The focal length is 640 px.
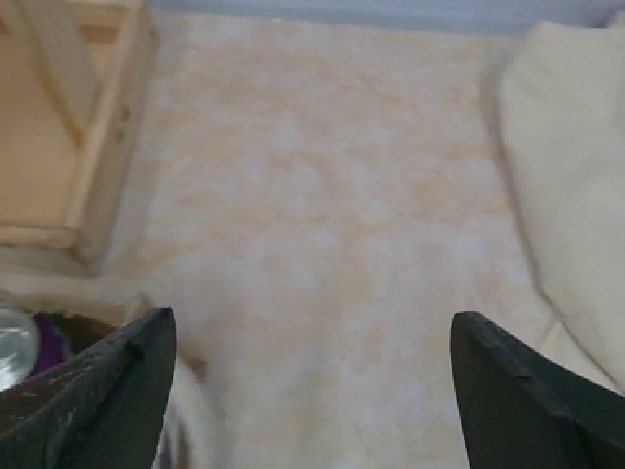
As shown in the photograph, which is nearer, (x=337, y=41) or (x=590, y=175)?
(x=590, y=175)

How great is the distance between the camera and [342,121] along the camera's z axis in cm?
54.3

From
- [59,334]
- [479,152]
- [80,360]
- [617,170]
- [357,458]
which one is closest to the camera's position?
[80,360]

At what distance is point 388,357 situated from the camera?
0.454 m

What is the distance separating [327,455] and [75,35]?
0.330 meters

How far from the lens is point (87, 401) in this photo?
0.308ft

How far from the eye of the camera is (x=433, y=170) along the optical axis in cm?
52.4

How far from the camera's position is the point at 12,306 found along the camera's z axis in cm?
34.2

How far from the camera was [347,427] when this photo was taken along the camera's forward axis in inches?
17.04

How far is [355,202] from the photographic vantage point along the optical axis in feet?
1.670

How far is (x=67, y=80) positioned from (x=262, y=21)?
0.219m

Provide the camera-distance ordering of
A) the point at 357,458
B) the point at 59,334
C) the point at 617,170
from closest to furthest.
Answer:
the point at 59,334, the point at 357,458, the point at 617,170

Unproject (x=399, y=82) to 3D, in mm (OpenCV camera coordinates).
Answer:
(77, -135, 564)

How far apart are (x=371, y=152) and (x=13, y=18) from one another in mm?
280

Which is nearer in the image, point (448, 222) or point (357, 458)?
point (357, 458)

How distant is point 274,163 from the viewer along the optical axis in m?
0.524

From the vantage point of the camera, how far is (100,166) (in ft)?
1.522

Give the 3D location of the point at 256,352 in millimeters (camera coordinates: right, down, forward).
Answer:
(-40, 84, 454)

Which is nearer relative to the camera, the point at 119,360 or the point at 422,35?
the point at 119,360

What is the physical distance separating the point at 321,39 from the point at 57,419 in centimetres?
53.9

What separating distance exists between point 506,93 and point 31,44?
0.354 meters

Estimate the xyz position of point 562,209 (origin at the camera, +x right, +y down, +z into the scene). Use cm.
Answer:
(18.6, -1.9, 46.8)

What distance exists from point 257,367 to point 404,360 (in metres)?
0.104
